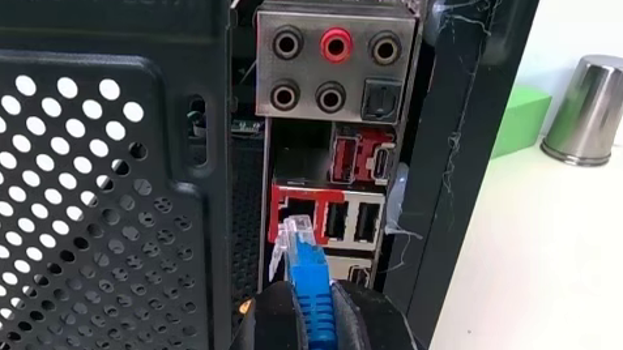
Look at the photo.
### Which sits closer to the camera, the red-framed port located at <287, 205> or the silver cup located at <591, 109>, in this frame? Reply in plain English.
Comparing the red-framed port located at <287, 205> and the silver cup located at <591, 109>, the smaller distance from the camera belongs to the red-framed port.

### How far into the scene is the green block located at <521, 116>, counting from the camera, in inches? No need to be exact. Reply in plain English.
Measured from the camera, the green block located at <521, 116> is 18in away.

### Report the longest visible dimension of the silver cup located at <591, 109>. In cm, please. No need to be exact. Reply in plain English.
The span of the silver cup located at <591, 109> along its longest direction is 9cm.

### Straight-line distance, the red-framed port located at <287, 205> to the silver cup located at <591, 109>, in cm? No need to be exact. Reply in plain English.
Straight-line distance, the red-framed port located at <287, 205> to the silver cup located at <591, 109>: 42cm.

